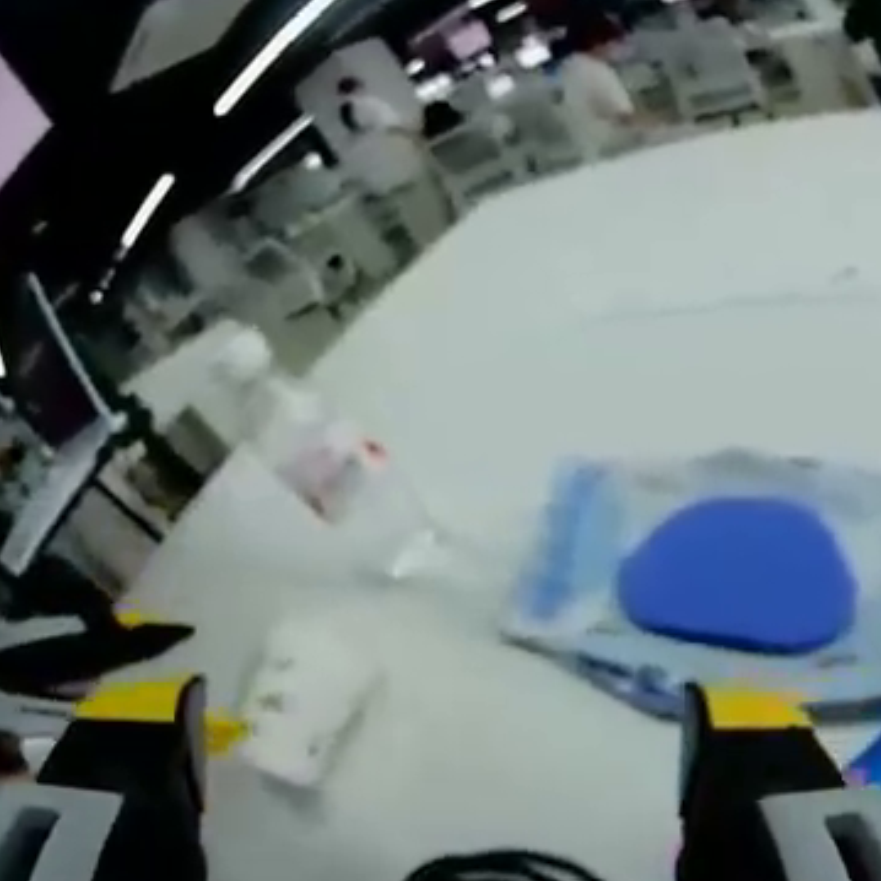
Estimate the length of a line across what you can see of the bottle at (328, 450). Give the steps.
Real size: about 5.1 cm
Edges: (287, 489), (354, 427)
Size in pixels = sqrt((354 - 287)^2 + (489 - 427)^2) = 91 px
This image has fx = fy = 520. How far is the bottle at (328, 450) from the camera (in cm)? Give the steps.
Depth = focal length * real size / size in pixels = 520 * 5.1 / 91 = 29.1 cm
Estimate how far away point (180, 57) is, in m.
2.389
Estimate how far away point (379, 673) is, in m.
0.278
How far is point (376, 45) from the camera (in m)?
3.727
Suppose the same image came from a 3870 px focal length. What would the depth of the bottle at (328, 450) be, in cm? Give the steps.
Depth = focal length * real size / size in pixels = 3870 * 5.1 / 91 = 216.9 cm
